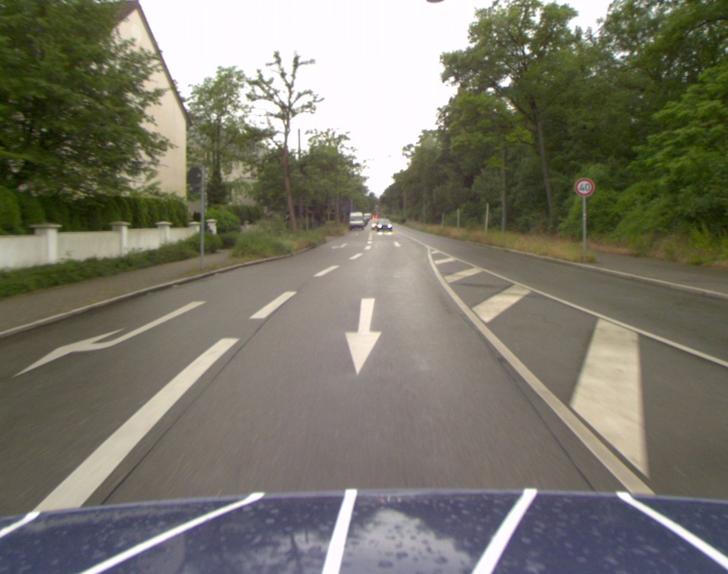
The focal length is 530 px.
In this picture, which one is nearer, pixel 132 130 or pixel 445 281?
pixel 445 281

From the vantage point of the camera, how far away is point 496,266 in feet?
57.9

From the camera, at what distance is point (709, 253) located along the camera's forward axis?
18309 millimetres

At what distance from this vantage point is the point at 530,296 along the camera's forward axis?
36.5 ft

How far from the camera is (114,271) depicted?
1500cm

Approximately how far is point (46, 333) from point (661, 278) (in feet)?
45.6

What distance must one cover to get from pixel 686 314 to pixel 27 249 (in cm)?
1389

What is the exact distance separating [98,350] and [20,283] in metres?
5.52

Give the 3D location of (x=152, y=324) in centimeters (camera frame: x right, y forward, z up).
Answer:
(-359, 899, -60)

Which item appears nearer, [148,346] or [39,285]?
[148,346]

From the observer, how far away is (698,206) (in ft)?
63.4

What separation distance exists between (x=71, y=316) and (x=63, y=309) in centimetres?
67

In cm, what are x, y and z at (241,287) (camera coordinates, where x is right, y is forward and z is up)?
(-308, 1327, 4)

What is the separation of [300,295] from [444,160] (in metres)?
68.2

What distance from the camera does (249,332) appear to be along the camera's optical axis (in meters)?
8.20

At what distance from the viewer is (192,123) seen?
111ft

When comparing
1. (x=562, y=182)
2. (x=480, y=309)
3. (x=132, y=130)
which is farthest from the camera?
(x=562, y=182)

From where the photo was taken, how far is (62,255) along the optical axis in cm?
1390

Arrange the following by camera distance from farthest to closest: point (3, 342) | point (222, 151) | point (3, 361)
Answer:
point (222, 151) > point (3, 342) > point (3, 361)

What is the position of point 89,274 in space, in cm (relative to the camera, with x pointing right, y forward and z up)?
(-719, 1371, 37)

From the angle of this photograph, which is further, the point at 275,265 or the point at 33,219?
the point at 275,265

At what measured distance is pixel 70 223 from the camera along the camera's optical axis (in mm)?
14811

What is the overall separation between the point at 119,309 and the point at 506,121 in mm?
36554
